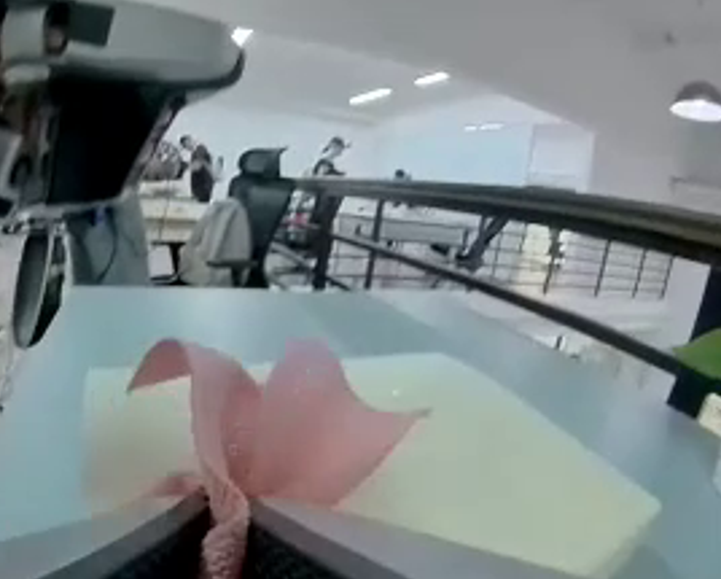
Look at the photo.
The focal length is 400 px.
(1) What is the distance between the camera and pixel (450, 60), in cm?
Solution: It's about 372.9 centimetres away.
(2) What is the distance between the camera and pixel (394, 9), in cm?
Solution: It's about 323.9 centimetres away.
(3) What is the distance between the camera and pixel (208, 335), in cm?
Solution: It's about 51.7 centimetres away.
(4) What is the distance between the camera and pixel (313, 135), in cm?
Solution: It's about 768.6 centimetres away.
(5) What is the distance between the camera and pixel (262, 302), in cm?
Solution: It's about 71.2 centimetres away.
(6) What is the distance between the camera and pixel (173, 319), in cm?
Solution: It's about 54.4 centimetres away.
